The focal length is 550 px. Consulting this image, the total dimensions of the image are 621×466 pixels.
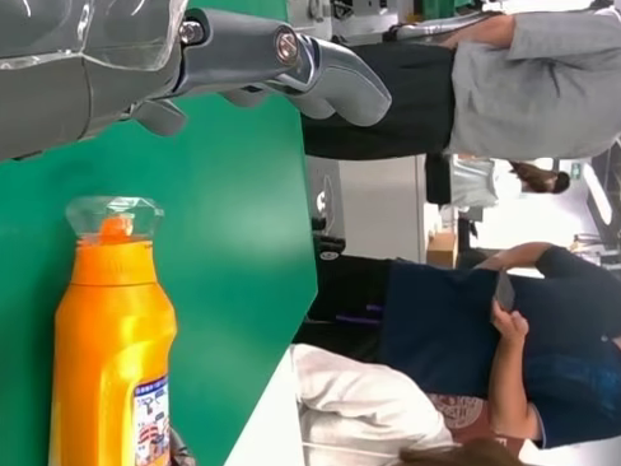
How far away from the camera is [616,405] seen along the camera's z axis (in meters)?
1.314

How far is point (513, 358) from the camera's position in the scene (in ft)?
4.387

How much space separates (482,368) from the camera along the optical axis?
1394mm

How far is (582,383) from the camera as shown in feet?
4.311

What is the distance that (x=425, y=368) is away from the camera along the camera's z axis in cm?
142.6

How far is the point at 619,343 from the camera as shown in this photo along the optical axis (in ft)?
4.410

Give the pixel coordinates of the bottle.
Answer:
(110, 358)

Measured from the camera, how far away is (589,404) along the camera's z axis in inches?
51.81
